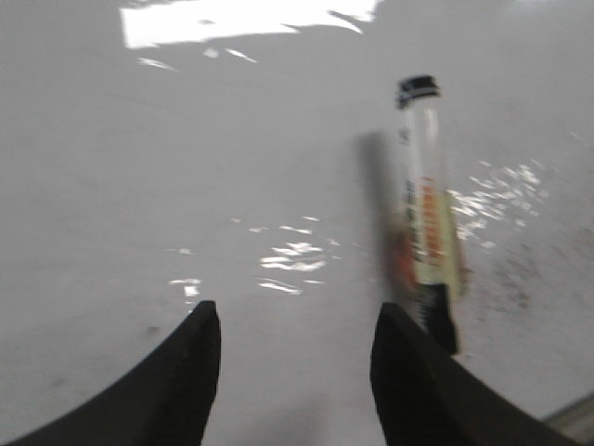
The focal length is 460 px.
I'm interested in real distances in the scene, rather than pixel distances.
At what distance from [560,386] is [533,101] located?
13.6 cm

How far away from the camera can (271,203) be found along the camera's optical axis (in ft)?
0.584

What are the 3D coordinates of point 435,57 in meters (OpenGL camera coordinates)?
(0.064, 0.068, -0.213)

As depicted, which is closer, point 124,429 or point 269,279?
point 124,429

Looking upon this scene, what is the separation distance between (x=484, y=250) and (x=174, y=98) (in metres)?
0.148

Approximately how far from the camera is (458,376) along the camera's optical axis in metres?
0.080

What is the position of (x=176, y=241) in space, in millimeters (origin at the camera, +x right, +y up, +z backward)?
(-43, -13, -165)

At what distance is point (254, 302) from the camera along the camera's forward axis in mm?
171

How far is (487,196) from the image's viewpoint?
0.213 m

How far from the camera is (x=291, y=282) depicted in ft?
0.580

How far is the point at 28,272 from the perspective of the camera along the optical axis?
0.149 m

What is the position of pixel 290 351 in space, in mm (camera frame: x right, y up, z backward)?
(-3, -56, -173)

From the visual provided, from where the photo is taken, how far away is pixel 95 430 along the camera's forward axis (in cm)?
6.4

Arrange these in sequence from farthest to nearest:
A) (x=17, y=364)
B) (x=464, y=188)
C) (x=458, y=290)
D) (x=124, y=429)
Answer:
(x=464, y=188) → (x=458, y=290) → (x=17, y=364) → (x=124, y=429)

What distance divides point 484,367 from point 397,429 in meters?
0.125

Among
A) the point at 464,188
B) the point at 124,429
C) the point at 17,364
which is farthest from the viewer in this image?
the point at 464,188

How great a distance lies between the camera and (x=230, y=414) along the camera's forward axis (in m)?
0.164

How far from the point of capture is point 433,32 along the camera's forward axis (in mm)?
214

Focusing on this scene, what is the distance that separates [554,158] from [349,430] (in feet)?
0.532

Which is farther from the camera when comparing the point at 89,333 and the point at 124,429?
the point at 89,333

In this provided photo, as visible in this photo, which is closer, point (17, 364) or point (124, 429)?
point (124, 429)

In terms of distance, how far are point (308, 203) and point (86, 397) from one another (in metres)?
0.102

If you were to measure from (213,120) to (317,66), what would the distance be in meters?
0.051
